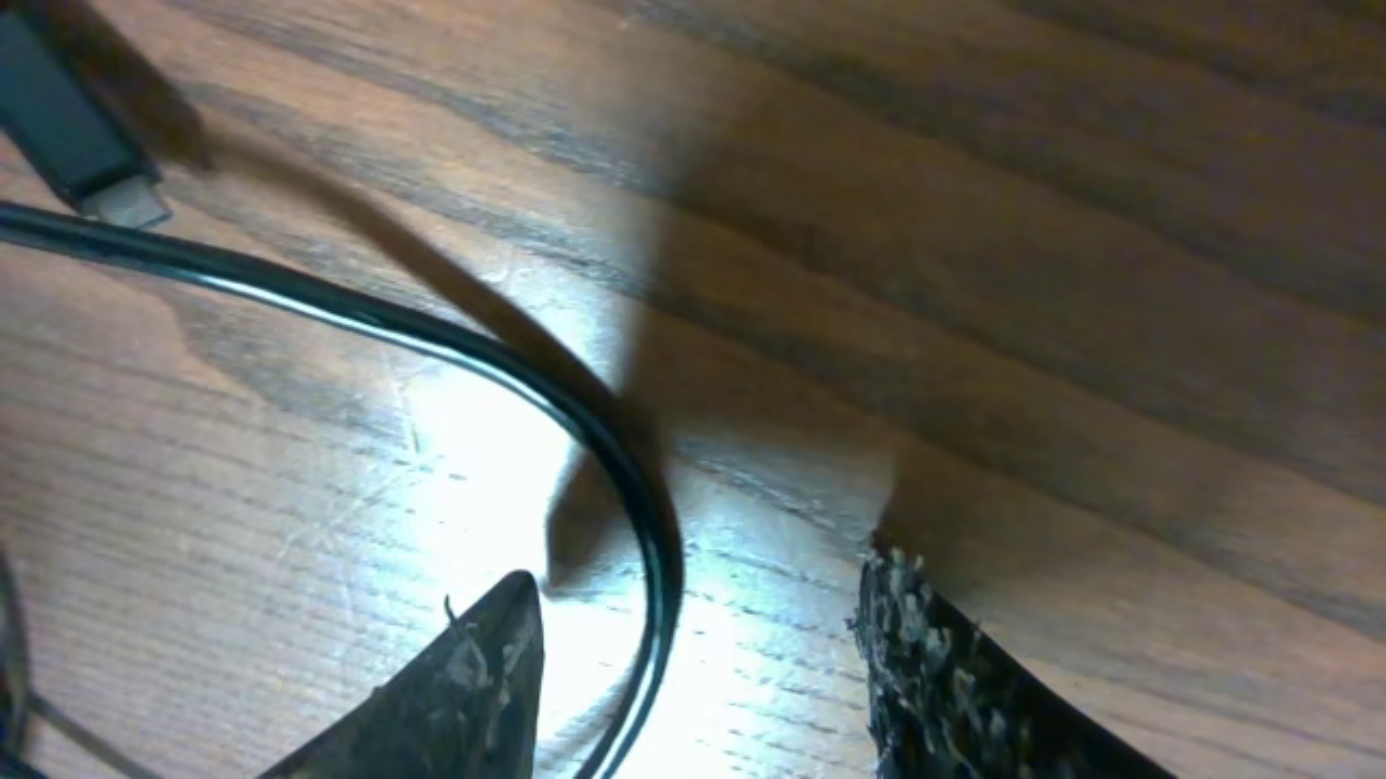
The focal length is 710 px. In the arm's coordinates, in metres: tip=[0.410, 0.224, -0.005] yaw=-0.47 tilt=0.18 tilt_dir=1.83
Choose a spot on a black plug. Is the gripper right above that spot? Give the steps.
Black plug: at (94, 165)
Where the gripper would land: (690, 621)
Offset right in the image ≈ -0.072 m
Offset up in the image ≈ 0.062 m
Image right, in the arm's axes = (cos(yaw), sin(yaw)) = (cos(-0.47), sin(-0.47)) = (0.892, -0.453)
Image up, in the arm's axes = (-sin(yaw), cos(yaw)) = (0.453, 0.892)
Move = offset right * image right + offset up * image up = -0.072 * (0.892, -0.453) + 0.062 * (0.453, 0.892) = (-0.036, 0.088) m
New position = tip + move = (0.410, 0.224) + (-0.036, 0.088) = (0.374, 0.312) m
Distance to move = sqrt((-0.036)^2 + 0.088^2) = 0.095 m
Lined up (within 0.02 m)? 0.095 >= 0.02, so no
